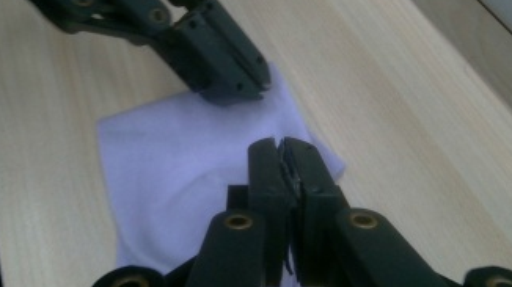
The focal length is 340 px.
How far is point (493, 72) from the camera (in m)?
0.166
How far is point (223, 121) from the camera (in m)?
0.159
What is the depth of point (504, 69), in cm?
16.6
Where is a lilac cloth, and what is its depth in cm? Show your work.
Location: (175, 143)
Edge pixels: (112, 208), (295, 107)
Size in pixels = √((295 − 112)² + (208 − 107)²) = 209 px
Actual size ≈ 9.3 cm
Depth = focal length × actual size / size in pixels = 340 × 9.3 / 209 = 15.1 cm
